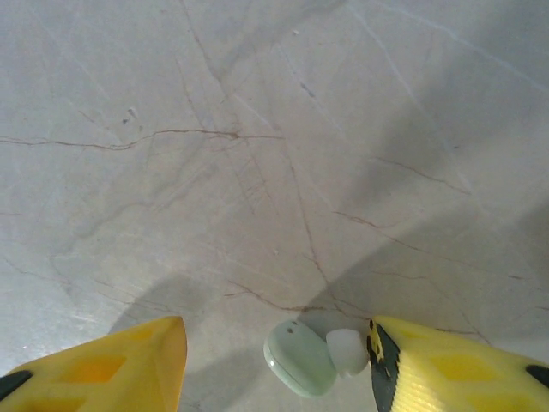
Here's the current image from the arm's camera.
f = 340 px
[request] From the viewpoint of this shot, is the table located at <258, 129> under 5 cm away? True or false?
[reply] false
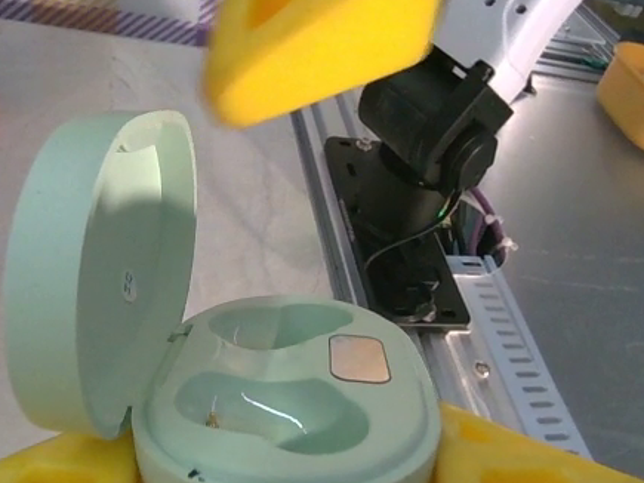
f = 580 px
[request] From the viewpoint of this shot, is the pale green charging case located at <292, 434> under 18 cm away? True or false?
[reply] true
